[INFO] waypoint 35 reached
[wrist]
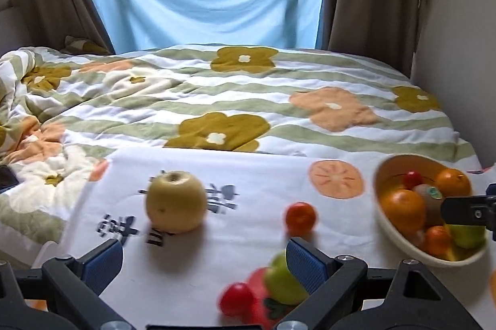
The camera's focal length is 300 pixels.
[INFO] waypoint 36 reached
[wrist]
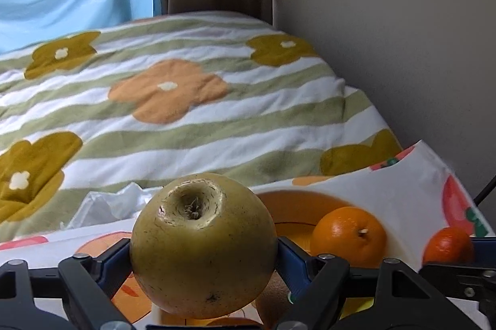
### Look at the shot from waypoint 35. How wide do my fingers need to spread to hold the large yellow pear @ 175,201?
6.9 cm.

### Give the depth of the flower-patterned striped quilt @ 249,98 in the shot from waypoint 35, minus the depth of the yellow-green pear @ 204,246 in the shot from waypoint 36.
83.4 cm.

